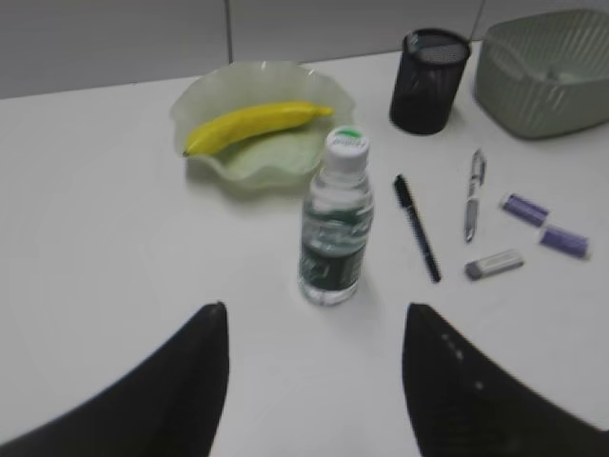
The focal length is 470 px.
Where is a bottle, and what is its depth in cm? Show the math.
Position in the image: (335, 234)
Edge pixels: (301, 209), (371, 223)
Size in pixels = sqrt((371 - 301)^2 + (223 - 209)^2) = 71 px
True size ≈ 5.6 cm
Depth = focal length * true size / size in pixels = 470 * 5.6 / 71 = 37.1 cm
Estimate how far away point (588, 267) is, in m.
0.472
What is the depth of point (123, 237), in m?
0.479
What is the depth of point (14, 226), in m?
0.485
